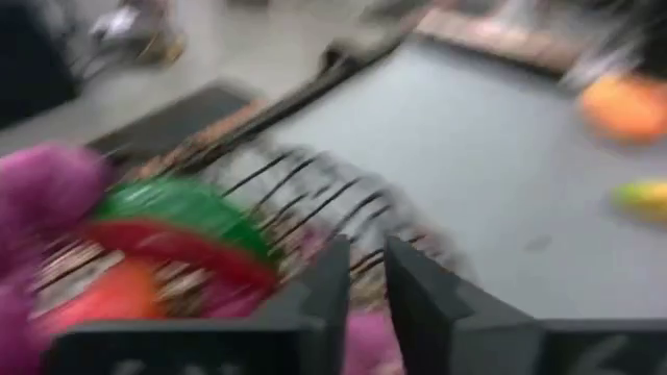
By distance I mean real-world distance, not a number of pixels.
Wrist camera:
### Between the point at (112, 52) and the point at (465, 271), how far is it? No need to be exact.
Approximately 317 centimeters

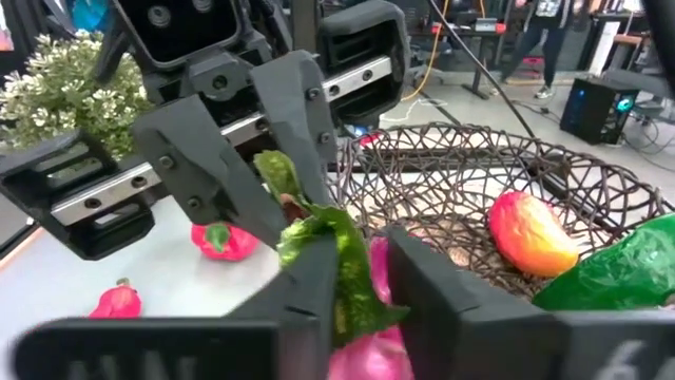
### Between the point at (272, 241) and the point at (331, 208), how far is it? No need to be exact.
Approximately 3 centimeters

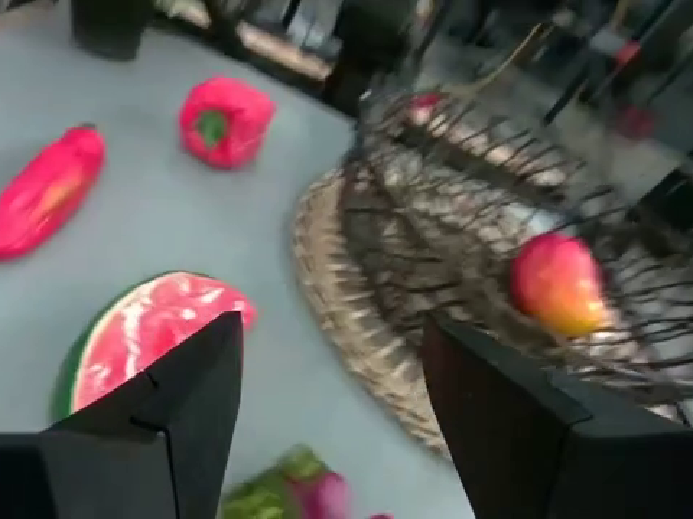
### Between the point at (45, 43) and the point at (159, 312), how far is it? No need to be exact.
Approximately 36 centimeters

